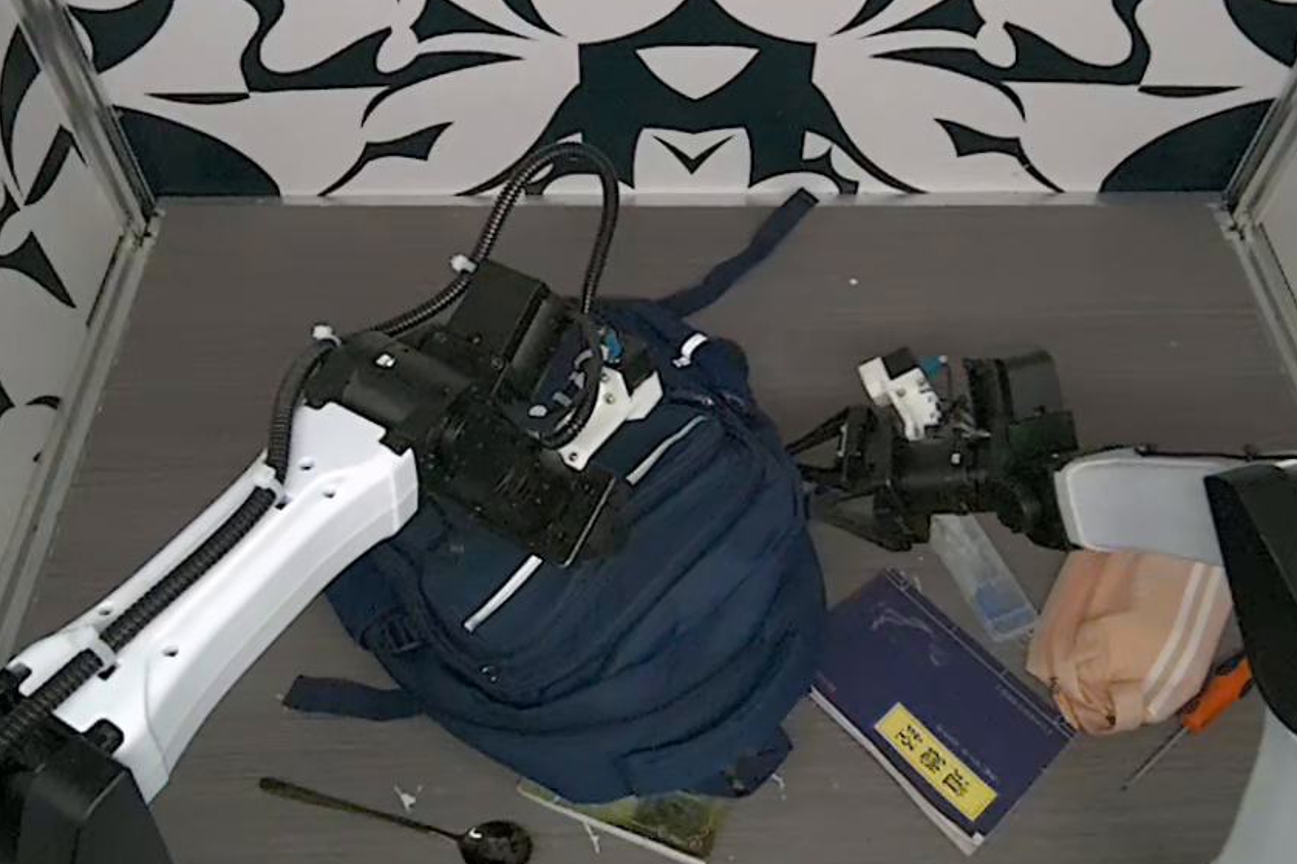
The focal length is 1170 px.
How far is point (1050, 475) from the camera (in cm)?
75.3
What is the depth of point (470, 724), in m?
0.795
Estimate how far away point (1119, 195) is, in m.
1.282
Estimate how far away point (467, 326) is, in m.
0.643
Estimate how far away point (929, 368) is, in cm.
94.6
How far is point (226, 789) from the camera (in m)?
0.861
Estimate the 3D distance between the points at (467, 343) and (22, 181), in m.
0.660
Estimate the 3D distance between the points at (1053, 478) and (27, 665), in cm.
58.3
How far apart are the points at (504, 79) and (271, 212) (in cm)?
30.8
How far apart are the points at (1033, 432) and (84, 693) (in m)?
0.616
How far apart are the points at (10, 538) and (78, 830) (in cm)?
74.6
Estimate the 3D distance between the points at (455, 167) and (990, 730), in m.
0.762
